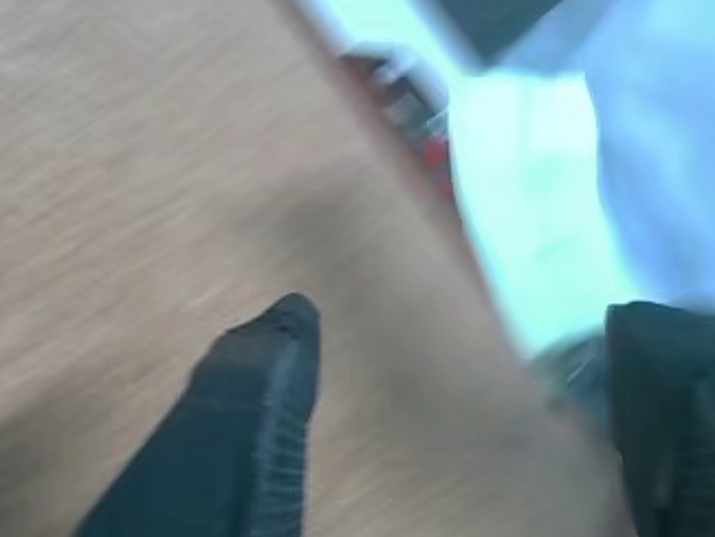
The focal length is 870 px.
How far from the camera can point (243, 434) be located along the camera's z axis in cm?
7.7

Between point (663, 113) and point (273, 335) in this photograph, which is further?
point (663, 113)

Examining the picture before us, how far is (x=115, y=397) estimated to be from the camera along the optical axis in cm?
14.2

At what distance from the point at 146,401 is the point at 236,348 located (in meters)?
0.050

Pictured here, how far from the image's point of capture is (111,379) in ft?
0.473

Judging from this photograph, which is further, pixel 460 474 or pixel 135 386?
pixel 460 474

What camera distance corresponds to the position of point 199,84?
0.230 m

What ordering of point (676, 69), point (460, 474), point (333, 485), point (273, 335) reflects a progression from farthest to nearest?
point (676, 69), point (460, 474), point (333, 485), point (273, 335)

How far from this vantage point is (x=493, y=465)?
8.95 inches

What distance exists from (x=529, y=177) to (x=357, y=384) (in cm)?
6.2

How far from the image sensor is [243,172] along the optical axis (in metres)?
0.220

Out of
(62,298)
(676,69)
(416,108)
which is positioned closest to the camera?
(62,298)

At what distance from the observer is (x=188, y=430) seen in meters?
0.082

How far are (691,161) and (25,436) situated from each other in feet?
1.769

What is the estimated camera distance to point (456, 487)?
0.675 ft

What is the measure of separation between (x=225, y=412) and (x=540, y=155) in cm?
13.4

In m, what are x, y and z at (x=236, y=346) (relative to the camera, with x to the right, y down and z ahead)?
(-0.014, 0.009, 0.105)

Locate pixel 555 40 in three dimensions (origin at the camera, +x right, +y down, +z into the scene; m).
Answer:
(0.159, -0.182, 0.686)

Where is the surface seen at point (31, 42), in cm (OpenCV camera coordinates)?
(-6.8, -4.7, 18.4)

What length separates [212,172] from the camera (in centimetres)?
20.8

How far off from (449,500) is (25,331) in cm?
10.7

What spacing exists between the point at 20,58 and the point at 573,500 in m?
0.186
